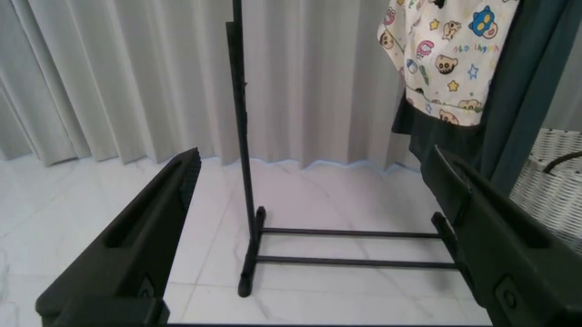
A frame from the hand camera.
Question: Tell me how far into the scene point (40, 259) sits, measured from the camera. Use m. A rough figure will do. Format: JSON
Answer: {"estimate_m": 1.0}

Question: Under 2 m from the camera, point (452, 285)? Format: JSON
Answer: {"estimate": true}

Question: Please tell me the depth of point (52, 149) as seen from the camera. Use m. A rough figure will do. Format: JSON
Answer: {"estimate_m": 1.5}

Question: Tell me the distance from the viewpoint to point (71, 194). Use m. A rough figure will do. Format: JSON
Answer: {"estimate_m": 1.3}

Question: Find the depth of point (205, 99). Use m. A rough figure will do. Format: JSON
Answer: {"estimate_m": 1.5}

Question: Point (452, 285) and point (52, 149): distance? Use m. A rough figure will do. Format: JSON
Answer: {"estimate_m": 1.9}

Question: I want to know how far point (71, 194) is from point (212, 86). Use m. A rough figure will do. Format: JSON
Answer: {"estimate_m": 0.8}

